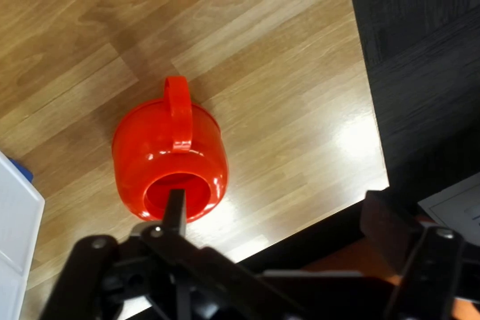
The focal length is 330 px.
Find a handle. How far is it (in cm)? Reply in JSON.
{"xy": [176, 90], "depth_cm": 25.1}
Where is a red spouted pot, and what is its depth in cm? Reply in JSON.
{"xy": [168, 150], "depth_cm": 26.8}
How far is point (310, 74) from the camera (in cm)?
34.2
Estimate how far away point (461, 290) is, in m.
0.112
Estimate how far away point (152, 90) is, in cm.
31.8
